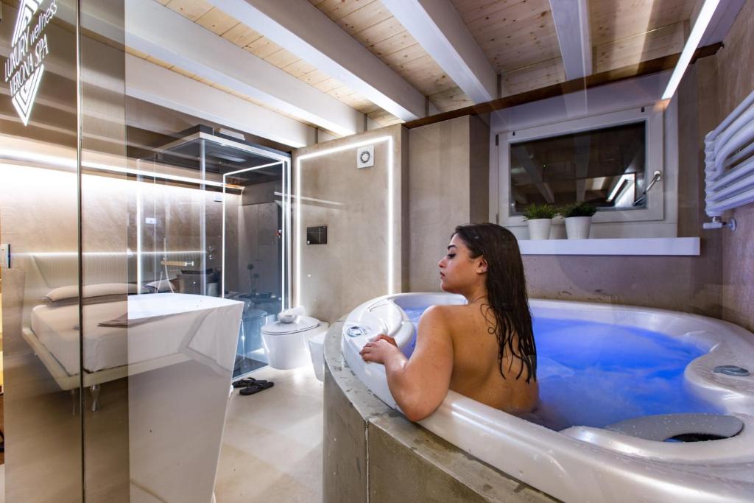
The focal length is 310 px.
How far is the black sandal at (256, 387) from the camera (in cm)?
215.8
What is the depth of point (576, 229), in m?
1.948
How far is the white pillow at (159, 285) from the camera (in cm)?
129.2
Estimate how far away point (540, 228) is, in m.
2.057
